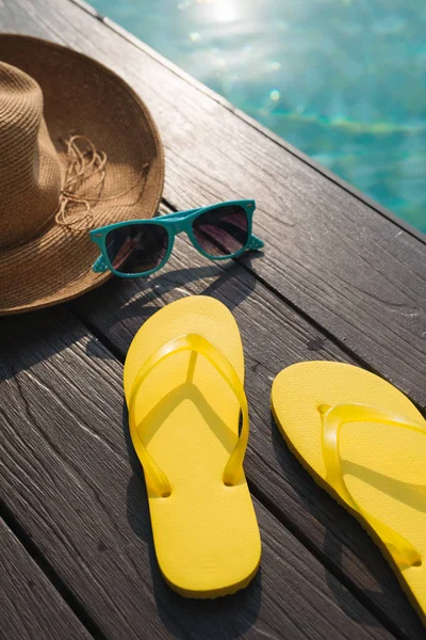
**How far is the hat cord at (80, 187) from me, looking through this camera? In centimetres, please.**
91cm

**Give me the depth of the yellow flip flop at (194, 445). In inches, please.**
30in

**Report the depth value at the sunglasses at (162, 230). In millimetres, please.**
871mm

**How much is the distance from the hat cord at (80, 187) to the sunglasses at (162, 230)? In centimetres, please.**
10cm

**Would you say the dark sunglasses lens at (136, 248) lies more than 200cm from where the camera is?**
nope

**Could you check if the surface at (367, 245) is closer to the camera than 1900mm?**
yep

